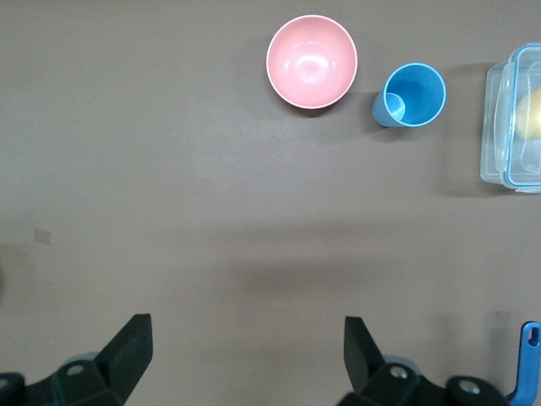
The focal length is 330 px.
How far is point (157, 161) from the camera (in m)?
0.555
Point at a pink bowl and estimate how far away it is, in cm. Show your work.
Pixel: (313, 52)
Opposite edges: (266, 62), (357, 62)
Span in the image = 357 − 266 = 91 px
Actual span ≈ 13.6 cm
Depth = focal length × actual span / span in the image = 330 × 13.6 / 91 = 49.3 cm
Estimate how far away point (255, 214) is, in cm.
56.1
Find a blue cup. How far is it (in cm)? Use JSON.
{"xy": [410, 101], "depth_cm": 51.5}
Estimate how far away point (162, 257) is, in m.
0.571
